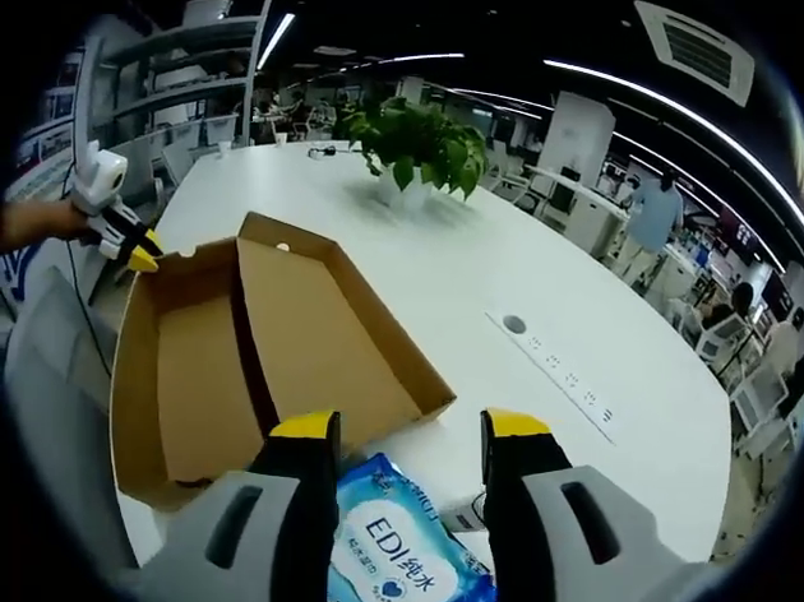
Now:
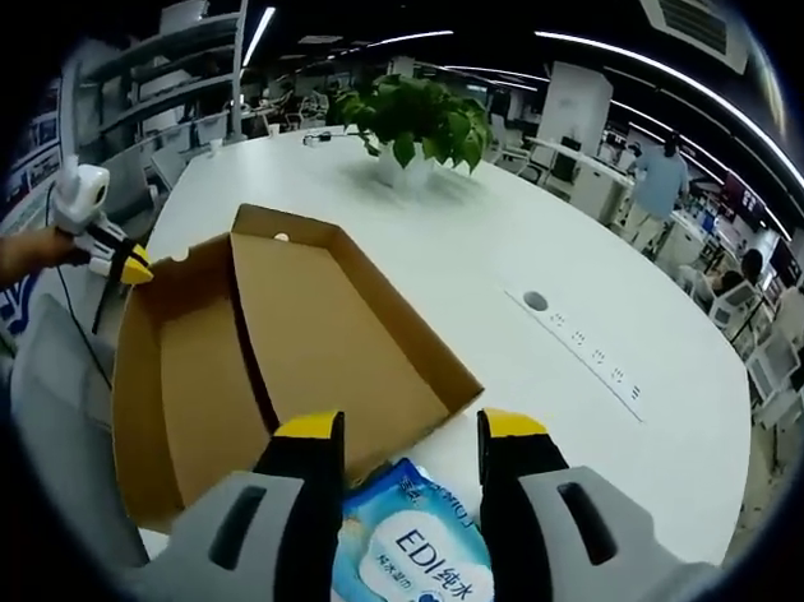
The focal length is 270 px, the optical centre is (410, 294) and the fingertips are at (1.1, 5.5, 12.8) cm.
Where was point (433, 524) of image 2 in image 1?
[400, 515]
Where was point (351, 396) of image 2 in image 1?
[336, 392]
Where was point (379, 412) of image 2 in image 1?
[359, 411]
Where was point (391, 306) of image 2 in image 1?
[377, 318]
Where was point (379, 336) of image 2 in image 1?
[365, 344]
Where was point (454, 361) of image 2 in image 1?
[432, 371]
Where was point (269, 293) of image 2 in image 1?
[270, 296]
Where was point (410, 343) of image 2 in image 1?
[392, 353]
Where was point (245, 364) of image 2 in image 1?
[241, 359]
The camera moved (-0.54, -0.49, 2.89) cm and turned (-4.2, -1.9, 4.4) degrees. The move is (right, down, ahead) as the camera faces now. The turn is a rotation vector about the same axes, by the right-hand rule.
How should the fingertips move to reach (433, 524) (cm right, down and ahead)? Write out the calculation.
Same point in image 1: (400, 515)
Lens distortion: too large to triangulate
Depth by eye ≈ 13.5 cm
Right of the camera ≈ 1.6 cm
Down from the camera ≈ 15.9 cm
From the fingertips = (right, down, depth) - fingertips = (1.6, 15.9, 13.5) - (1.1, 5.5, 12.8) = (0.5, 10.4, 0.7) cm
Is that point where the fingertips would close? no
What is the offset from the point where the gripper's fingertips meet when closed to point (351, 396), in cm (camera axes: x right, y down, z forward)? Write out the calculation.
Same point in image 1: (336, 392)
Lens distortion: too large to triangulate
Depth by eye ≈ 18.6 cm
Right of the camera ≈ -4.3 cm
Down from the camera ≈ 7.5 cm
From the fingertips = (right, down, depth) - fingertips = (-4.3, 7.5, 18.6) - (1.1, 5.5, 12.8) = (-5.4, 2.0, 5.8) cm
Is that point where the fingertips would close? no
